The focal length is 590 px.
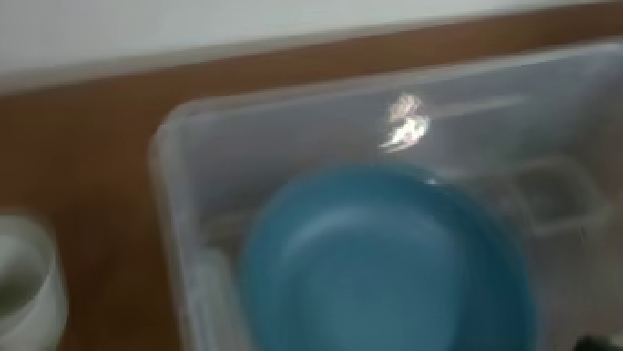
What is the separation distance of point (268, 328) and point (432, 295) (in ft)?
0.426

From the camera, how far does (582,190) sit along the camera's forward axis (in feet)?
1.768

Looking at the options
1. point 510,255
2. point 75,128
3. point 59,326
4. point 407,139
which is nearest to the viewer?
point 59,326

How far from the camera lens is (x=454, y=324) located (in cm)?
42.8

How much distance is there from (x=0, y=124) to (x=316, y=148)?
290 millimetres

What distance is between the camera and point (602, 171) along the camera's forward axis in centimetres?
53.9

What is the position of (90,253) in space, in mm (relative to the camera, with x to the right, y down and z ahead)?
(-174, 61, 459)

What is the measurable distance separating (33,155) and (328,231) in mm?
266

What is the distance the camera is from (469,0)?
0.654 meters

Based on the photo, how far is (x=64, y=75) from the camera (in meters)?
0.574

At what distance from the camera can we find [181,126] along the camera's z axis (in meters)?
0.381

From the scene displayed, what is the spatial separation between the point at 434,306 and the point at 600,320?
143mm

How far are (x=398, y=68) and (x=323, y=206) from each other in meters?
0.229

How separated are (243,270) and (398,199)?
0.479 ft

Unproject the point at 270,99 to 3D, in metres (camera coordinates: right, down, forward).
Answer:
(-0.028, -0.051, 0.396)

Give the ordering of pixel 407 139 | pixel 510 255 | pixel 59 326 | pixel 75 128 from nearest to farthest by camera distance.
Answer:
1. pixel 59 326
2. pixel 510 255
3. pixel 407 139
4. pixel 75 128

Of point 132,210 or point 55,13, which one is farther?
point 55,13

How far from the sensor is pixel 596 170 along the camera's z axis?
0.542 metres

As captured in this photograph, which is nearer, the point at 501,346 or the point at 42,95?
the point at 501,346

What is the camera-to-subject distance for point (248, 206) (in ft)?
1.587

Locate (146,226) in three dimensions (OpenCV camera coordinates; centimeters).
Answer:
(-13.4, 4.1, 47.7)

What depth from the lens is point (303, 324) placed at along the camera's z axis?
0.408 meters
